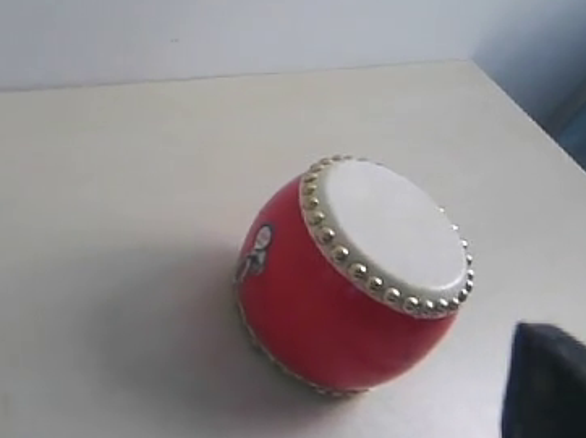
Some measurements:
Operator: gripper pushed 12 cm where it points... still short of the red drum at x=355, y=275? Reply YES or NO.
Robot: YES.
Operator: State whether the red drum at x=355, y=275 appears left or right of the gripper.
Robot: right
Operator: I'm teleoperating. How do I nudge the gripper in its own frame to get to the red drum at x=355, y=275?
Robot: Right 5.6 cm, down 13.9 cm, forward 28.6 cm.
